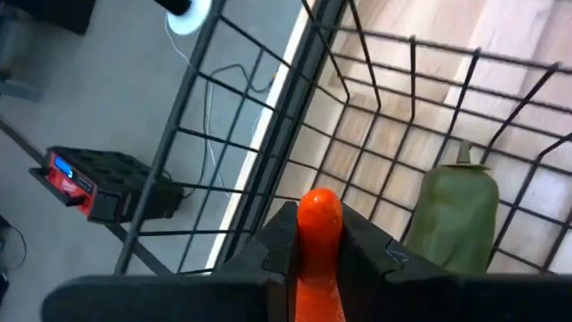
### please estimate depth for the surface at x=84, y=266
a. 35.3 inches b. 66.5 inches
b

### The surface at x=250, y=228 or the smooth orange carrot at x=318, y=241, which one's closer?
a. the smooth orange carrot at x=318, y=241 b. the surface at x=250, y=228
a

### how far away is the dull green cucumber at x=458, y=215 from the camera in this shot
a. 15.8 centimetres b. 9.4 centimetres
a

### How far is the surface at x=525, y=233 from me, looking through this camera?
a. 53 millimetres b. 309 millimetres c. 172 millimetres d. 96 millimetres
c

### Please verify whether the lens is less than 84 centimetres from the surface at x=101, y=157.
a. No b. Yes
a

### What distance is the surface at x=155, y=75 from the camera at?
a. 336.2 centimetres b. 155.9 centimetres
b

